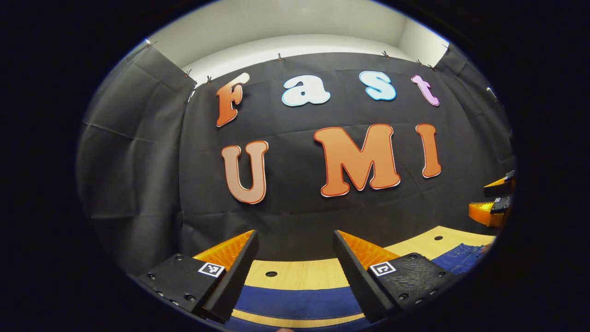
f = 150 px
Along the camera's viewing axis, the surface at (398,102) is sixty-one centimetres out.
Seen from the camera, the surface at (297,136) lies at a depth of sixty-seven centimetres.
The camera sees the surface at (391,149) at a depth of fifty-nine centimetres.
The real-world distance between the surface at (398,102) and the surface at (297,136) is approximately sixty-four centimetres.
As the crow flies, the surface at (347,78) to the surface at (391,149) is fifty-four centimetres.
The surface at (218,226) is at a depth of seventy-one centimetres.
